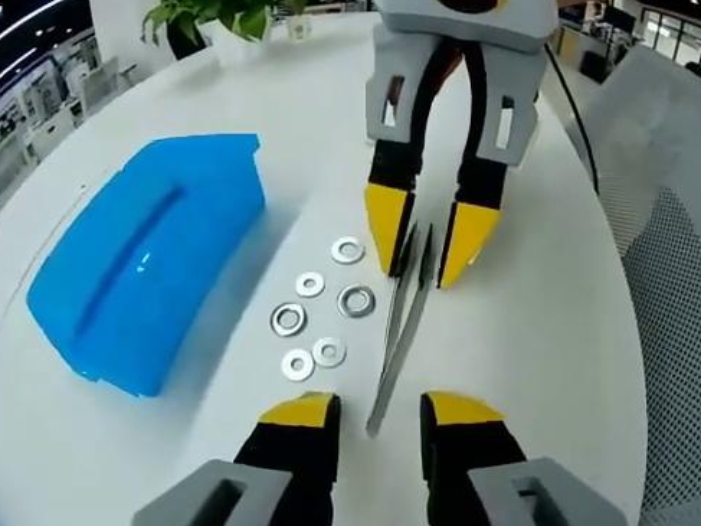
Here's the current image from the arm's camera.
So how far away from us is the spot at pixel (189, 280) in this picture? Reply in plain English.
Answer: Measured from the camera, the spot at pixel (189, 280) is 147 mm away.
So how far away from us is the spot at pixel (422, 482) in this picture? Reply in plain English.
Answer: Measured from the camera, the spot at pixel (422, 482) is 97 mm away.
So how far away from us is the spot at pixel (491, 320) in this picture? Reply in plain English.
Answer: Measured from the camera, the spot at pixel (491, 320) is 140 mm away.
So how far away from us is the spot at pixel (125, 335) in this picture? Reply in plain English.
Answer: Measured from the camera, the spot at pixel (125, 335) is 105 mm away.
So how far away from us is the spot at pixel (592, 287) in this picture? Reply in plain English.
Answer: Measured from the camera, the spot at pixel (592, 287) is 142 mm away.
So how far away from us is the spot at pixel (576, 225) in this picture? Reply in plain English.
Answer: Measured from the camera, the spot at pixel (576, 225) is 174 mm away.
